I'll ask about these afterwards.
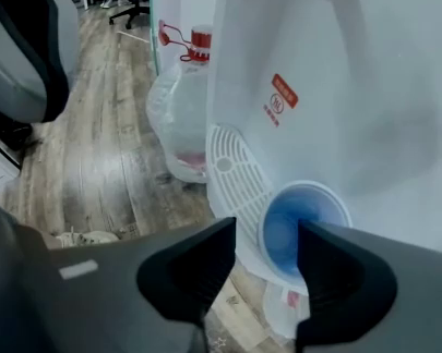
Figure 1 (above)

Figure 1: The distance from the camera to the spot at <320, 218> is 11.3 centimeters.
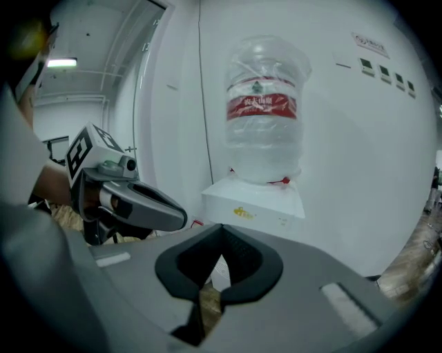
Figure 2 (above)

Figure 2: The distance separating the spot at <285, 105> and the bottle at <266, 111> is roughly 5.0 centimeters.
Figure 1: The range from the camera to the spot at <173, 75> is 30.5 centimeters.
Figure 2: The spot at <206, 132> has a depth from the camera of 57.1 centimeters.
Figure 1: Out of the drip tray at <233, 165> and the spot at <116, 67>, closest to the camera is the drip tray at <233, 165>.
